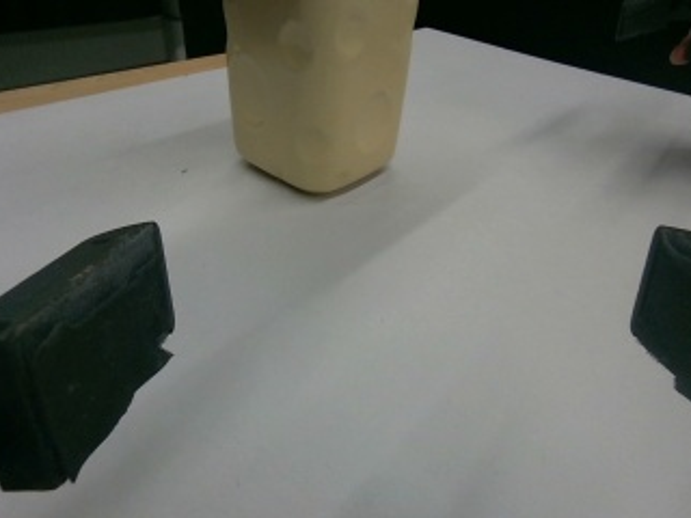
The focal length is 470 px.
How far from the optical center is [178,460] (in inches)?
5.71

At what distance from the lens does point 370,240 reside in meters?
0.24

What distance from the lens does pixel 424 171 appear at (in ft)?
1.02

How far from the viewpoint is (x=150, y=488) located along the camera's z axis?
5.44 inches

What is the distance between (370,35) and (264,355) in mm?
158

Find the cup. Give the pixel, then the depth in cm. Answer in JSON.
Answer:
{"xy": [318, 87], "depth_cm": 22.7}

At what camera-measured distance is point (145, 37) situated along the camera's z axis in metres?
1.63

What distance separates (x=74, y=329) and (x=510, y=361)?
0.16m

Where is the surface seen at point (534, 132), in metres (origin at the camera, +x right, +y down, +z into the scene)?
(0.158, -0.106, 0.384)

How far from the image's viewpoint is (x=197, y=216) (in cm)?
24.9

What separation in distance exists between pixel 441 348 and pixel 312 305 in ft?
0.19

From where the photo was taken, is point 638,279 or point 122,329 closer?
point 122,329

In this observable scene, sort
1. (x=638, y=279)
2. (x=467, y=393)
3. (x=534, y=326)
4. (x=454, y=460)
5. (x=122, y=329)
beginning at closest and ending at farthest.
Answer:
(x=122, y=329) → (x=454, y=460) → (x=467, y=393) → (x=534, y=326) → (x=638, y=279)

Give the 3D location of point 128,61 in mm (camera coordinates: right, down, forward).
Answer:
(-745, -680, 1645)

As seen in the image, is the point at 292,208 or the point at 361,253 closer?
the point at 361,253

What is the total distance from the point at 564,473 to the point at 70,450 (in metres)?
0.14

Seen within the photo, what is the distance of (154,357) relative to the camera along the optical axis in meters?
0.08

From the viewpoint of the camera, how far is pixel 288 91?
0.775ft
